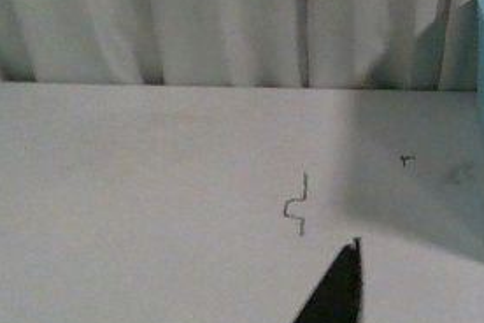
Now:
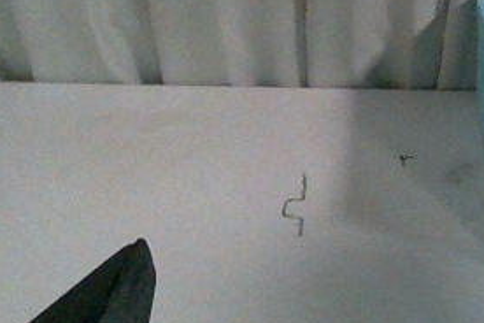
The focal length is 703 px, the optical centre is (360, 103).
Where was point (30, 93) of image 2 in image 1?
[32, 94]
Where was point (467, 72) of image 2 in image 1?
[468, 73]
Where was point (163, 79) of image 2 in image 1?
[165, 80]
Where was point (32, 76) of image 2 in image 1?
[34, 76]
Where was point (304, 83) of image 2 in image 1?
[305, 83]
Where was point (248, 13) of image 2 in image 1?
[249, 13]
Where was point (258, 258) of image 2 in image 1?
[259, 258]
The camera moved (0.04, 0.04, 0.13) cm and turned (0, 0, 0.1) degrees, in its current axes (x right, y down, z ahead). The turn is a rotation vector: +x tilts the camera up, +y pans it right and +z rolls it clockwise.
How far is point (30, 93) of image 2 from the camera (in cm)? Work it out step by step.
Same point in image 1: (32, 94)
Lens distortion: small
With the camera's turn undone = (32, 94) rotated by (0, 0, -0.1) degrees = (32, 95)
Disparity in x = 32 - 30 = 2 px, too small to triangulate
Depth by eye ≈ 64.2 cm
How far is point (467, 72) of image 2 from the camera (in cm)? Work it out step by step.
Same point in image 1: (468, 73)
Lens distortion: small
With the camera's turn undone = (468, 73) rotated by (0, 0, -0.1) degrees = (468, 73)
Disparity in x = 468 - 467 = 1 px, too small to triangulate
Depth by eye ≈ 64.3 cm
